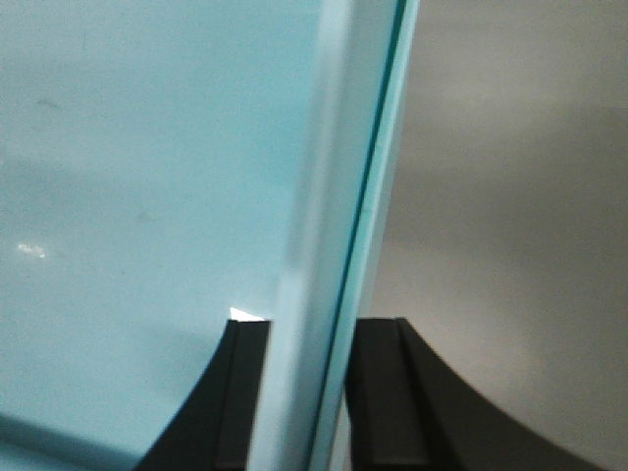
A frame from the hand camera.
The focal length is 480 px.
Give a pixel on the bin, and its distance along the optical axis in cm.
(x=148, y=147), 19.5 cm

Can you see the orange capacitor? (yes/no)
No

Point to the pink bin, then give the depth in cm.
No pink bin visible

